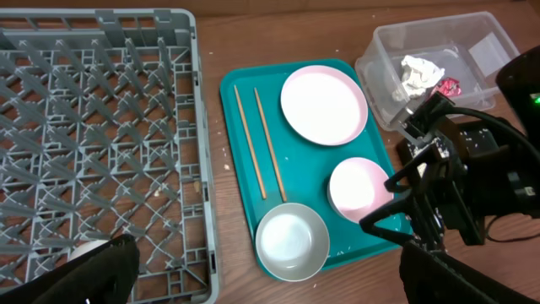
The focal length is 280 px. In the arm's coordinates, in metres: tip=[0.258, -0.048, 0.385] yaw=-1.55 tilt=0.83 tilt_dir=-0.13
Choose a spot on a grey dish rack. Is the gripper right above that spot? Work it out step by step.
Grey dish rack: pixel (105, 170)
Spot straight below the gripper: (230, 255)
Gap right in the picture ≈ -0.208 m
Gap up in the picture ≈ 0.124 m
Picture right, in the arm's axes = (cos(yaw), sin(yaw)) = (cos(-1.55), sin(-1.55)) = (0.021, -1.000)
Picture up, in the arm's axes = (-sin(yaw), cos(yaw)) = (1.000, 0.021)
Move = gap right * picture right + gap up * picture up = -0.208 * (0.021, -1.000) + 0.124 * (1.000, 0.021) = (0.120, 0.211) m
Target = tip + move = (0.258, -0.048) + (0.120, 0.211) = (0.378, 0.163) m
Distance to move = sqrt(0.120^2 + 0.211^2) = 0.243 m
Lined up (within 0.02 m)? 0.243 >= 0.02, so no
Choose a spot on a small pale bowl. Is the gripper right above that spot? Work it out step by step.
Small pale bowl: pixel (291, 236)
Spot straight below the gripper: (230, 255)
Gap right in the picture ≈ 0.103 m
Gap up in the picture ≈ 0.032 m
Picture right, in the arm's axes = (cos(yaw), sin(yaw)) = (cos(-1.55), sin(-1.55)) = (0.021, -1.000)
Picture up, in the arm's axes = (-sin(yaw), cos(yaw)) = (1.000, 0.021)
Move = gap right * picture right + gap up * picture up = 0.103 * (0.021, -1.000) + 0.032 * (1.000, 0.021) = (0.034, -0.102) m
Target = tip + move = (0.258, -0.048) + (0.034, -0.102) = (0.292, -0.150) m
Distance to move = sqrt(0.034^2 + (-0.102)^2) = 0.108 m
Lined up (within 0.02 m)? 0.108 >= 0.02, so no
